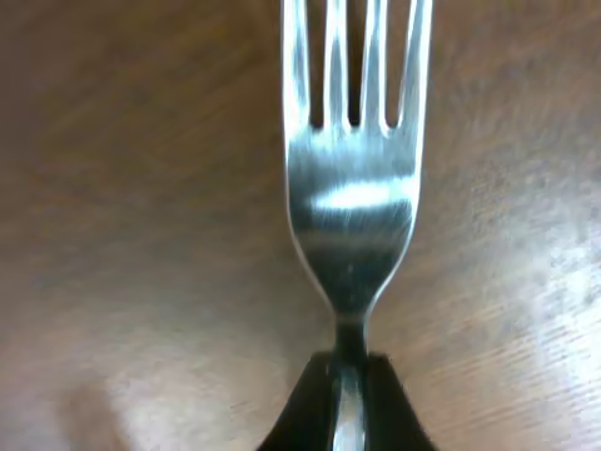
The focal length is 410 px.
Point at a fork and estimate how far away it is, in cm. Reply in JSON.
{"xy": [352, 162], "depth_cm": 8.4}
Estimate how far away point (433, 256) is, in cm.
9.7
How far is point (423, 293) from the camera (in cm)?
10.1
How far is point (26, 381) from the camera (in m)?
0.116
